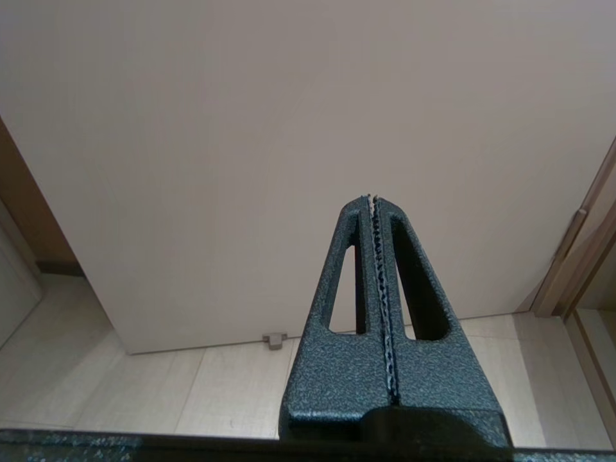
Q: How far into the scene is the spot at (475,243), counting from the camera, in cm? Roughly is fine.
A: ~73 cm
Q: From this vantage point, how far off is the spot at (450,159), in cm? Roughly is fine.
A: ~61 cm
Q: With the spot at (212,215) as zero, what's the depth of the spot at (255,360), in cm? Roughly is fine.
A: ~20 cm
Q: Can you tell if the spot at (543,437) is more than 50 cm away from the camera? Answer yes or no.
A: yes
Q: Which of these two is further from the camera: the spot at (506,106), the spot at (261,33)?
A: the spot at (506,106)
